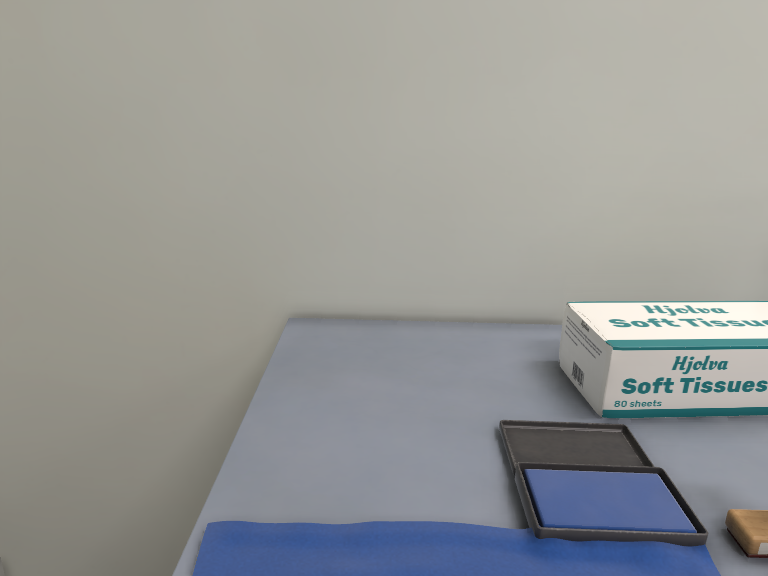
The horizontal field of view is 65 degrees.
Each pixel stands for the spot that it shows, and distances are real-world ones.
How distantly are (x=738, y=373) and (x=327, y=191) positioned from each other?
1.531 feet

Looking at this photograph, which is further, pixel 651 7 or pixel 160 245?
pixel 160 245

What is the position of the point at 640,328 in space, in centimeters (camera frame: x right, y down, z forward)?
(24.0, 3.8, 56.0)

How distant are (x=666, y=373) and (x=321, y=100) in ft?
1.51

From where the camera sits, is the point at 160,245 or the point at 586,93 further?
the point at 160,245

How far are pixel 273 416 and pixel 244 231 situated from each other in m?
0.28

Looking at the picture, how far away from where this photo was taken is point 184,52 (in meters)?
0.67

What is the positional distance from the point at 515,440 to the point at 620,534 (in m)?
0.13

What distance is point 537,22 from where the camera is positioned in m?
0.65

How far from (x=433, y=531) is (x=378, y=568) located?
0.05 meters

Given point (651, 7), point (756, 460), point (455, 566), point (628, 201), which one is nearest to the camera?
point (455, 566)

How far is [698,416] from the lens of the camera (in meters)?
0.55

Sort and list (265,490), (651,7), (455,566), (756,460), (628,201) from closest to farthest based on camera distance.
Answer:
(455,566) < (265,490) < (756,460) < (651,7) < (628,201)

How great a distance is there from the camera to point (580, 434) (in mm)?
511

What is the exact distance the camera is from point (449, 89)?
67.8 centimetres

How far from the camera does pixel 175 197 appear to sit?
2.372ft

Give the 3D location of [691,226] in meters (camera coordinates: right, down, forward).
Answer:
(0.371, -0.074, 0.723)

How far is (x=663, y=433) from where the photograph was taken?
522 millimetres

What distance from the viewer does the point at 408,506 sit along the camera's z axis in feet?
1.39

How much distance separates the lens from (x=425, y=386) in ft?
1.95

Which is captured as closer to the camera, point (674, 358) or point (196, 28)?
point (674, 358)

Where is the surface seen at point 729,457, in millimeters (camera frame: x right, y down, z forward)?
(282, 139, 490)

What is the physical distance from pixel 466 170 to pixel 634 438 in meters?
0.35
